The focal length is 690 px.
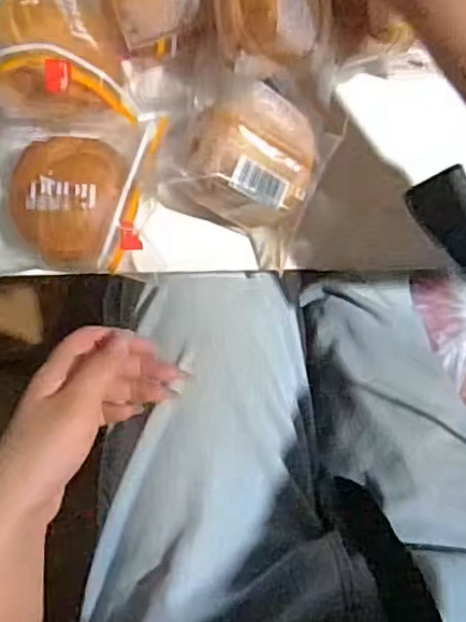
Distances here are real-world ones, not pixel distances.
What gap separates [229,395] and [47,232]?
153mm

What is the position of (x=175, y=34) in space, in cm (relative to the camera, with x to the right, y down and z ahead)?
(-3.6, -17.4, 43.2)

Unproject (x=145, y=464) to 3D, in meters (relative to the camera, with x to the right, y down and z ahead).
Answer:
(-0.057, 0.099, 0.445)

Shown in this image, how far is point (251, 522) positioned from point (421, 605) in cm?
11.1

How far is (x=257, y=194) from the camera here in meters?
0.40

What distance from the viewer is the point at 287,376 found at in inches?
18.66

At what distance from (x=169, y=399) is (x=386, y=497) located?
0.590ft

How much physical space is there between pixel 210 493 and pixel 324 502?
95mm

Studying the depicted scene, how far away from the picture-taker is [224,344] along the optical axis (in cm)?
45.2

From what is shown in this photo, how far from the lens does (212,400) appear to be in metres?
0.44

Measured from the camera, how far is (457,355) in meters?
0.78

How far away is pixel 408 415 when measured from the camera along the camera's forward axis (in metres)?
0.53

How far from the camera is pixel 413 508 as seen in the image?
48.4cm

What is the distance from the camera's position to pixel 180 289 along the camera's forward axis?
46.1 centimetres

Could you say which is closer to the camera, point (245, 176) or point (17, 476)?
point (17, 476)

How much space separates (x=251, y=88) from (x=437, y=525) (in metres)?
0.32

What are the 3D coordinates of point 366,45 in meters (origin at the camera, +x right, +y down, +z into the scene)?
(0.085, -0.168, 0.433)

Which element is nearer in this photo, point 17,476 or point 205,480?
point 17,476

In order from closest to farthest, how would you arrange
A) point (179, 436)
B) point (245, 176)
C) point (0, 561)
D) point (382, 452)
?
point (0, 561) → point (245, 176) → point (179, 436) → point (382, 452)

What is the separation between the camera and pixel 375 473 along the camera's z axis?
51.4cm

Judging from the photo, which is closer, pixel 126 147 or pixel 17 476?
pixel 17 476

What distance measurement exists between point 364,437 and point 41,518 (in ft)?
0.89

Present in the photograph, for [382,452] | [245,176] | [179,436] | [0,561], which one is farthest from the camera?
[382,452]
